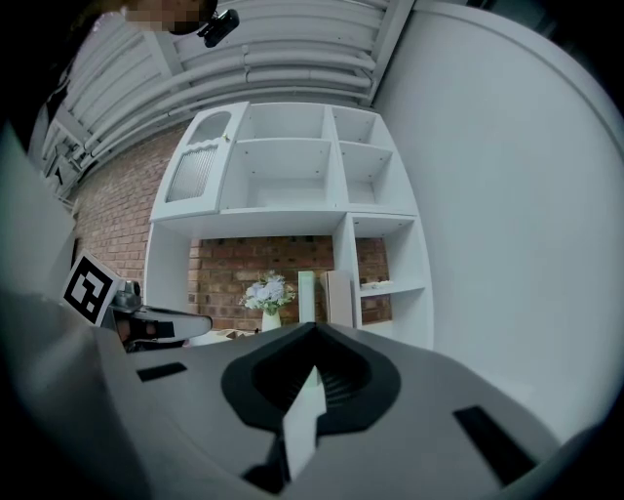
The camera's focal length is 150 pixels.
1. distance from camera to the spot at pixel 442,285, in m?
around 0.380m
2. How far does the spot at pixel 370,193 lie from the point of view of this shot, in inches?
around 29.7in
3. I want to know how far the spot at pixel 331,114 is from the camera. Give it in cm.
around 56.1cm
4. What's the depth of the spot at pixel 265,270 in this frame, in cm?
around 67.7cm
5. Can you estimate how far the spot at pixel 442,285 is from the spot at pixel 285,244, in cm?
around 66.3cm
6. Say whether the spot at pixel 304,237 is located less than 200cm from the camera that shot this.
yes
